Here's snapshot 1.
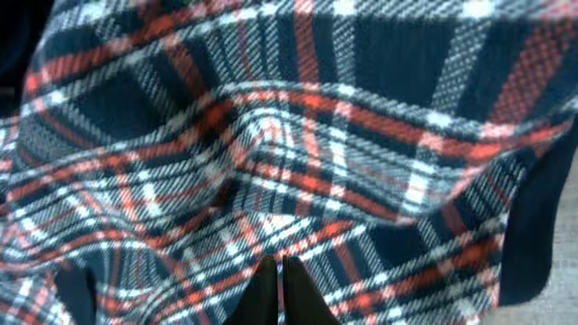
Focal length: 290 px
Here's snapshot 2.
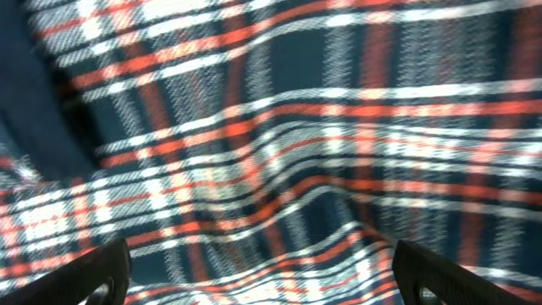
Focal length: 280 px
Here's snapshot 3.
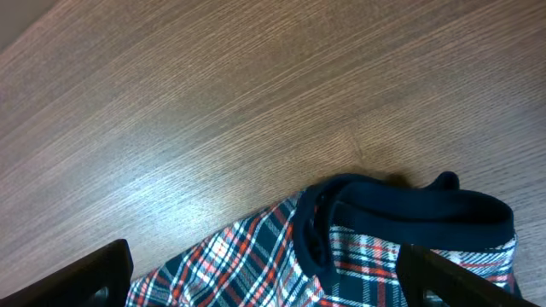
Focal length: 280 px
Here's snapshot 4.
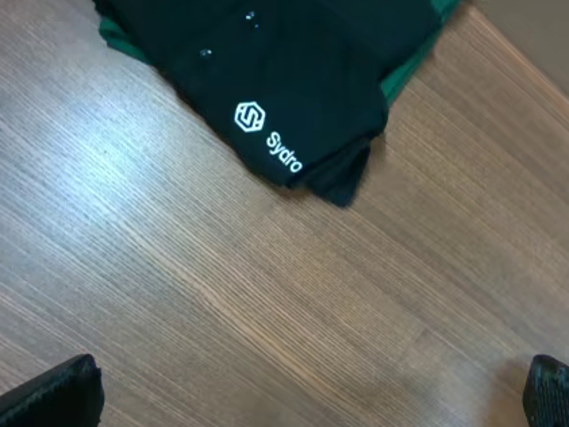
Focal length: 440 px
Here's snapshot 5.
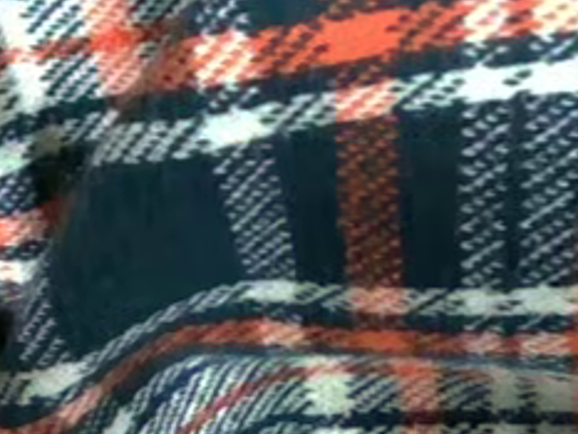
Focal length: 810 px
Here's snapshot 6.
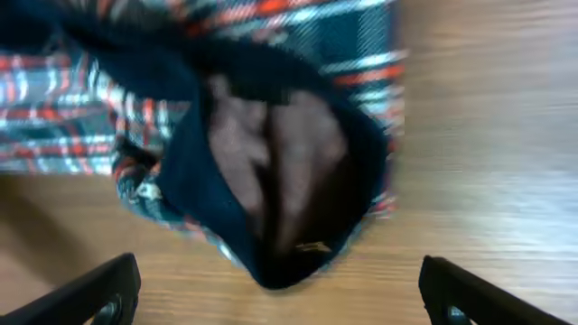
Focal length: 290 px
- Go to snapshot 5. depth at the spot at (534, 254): 0.079m
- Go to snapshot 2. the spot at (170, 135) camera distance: 0.124m
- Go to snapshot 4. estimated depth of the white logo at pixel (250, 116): 0.329m
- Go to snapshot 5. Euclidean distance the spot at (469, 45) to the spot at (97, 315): 0.049m
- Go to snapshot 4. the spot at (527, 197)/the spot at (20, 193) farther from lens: the spot at (527, 197)
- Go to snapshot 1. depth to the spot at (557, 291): 0.127m
